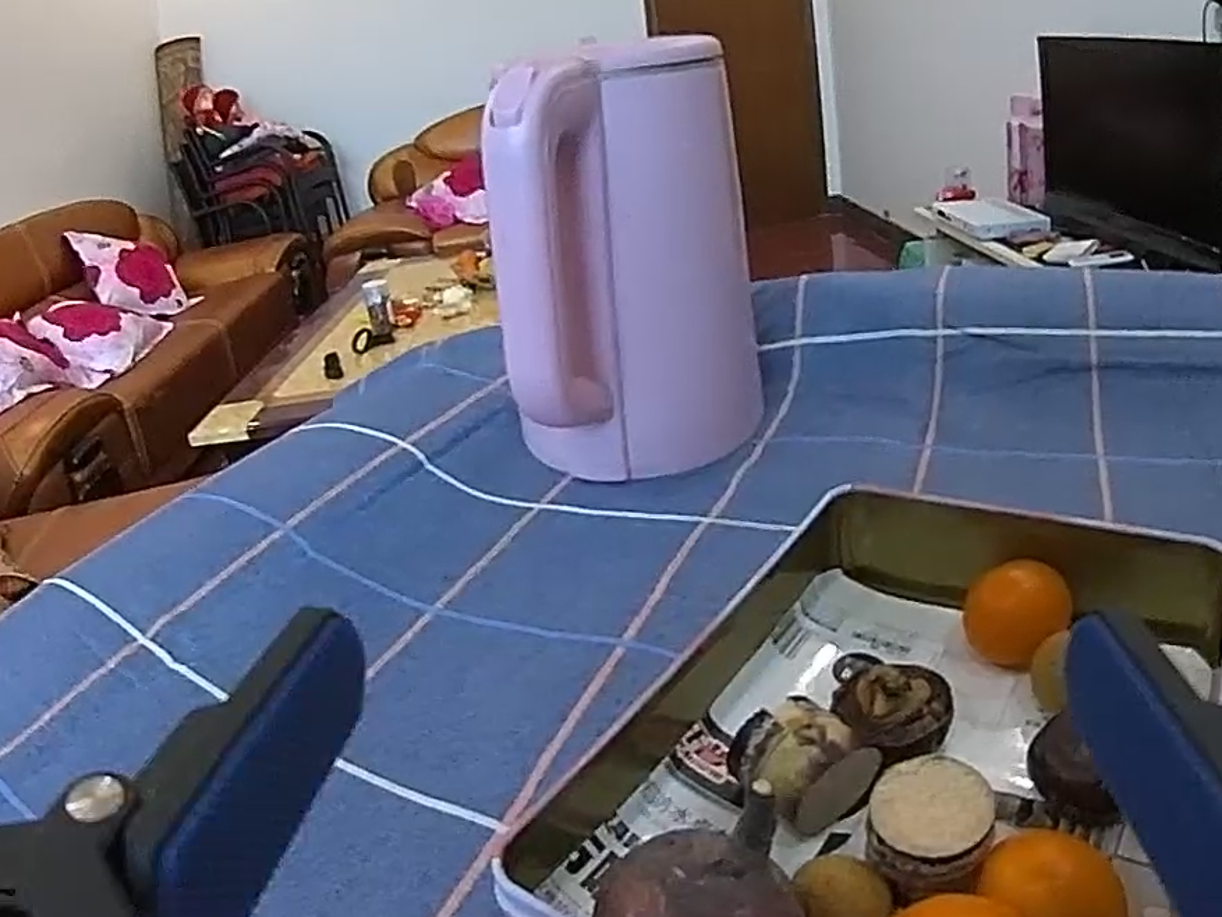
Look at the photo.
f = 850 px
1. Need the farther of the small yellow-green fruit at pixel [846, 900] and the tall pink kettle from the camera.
tall pink kettle
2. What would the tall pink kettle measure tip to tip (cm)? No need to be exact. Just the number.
21
